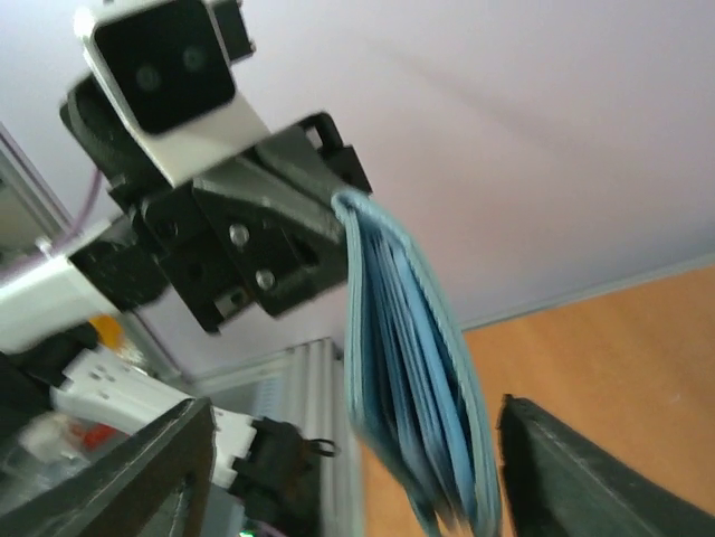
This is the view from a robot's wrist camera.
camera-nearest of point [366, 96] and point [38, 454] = point [366, 96]
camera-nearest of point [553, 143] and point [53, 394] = point [53, 394]
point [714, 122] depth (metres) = 0.615
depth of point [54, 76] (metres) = 0.544
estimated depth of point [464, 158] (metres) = 0.627
